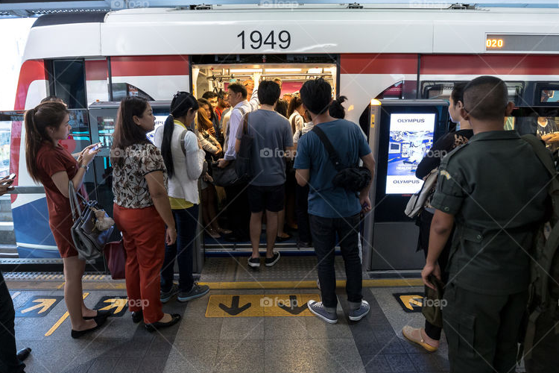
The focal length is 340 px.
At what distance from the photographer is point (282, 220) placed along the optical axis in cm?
389

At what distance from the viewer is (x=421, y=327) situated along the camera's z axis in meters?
2.79

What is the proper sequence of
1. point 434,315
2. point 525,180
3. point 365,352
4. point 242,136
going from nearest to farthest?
point 525,180, point 434,315, point 365,352, point 242,136

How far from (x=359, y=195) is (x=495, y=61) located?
258cm

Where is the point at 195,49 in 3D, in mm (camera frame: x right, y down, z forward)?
(-940, -1531, 3627)

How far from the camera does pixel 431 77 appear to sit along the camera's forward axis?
12.6 ft

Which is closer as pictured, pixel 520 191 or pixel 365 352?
pixel 520 191

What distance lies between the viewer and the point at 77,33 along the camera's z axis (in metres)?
3.54

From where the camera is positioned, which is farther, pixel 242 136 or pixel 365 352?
pixel 242 136

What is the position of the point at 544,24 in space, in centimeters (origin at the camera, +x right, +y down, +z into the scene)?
(294, -180, 378)

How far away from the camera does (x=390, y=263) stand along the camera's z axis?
371 cm

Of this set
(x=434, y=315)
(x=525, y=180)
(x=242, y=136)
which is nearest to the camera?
(x=525, y=180)

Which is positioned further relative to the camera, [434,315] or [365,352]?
[365,352]

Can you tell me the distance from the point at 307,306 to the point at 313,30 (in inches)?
112

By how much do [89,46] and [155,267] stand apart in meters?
2.67

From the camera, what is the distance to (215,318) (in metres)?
2.88

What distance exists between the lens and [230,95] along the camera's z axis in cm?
378

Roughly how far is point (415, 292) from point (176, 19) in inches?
149

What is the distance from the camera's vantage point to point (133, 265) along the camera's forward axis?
260cm

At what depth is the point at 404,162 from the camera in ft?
11.4

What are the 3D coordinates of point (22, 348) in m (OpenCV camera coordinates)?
(-1.95, 1.22, 2.52)

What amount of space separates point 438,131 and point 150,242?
2.89 meters

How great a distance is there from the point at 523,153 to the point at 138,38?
3.65 meters
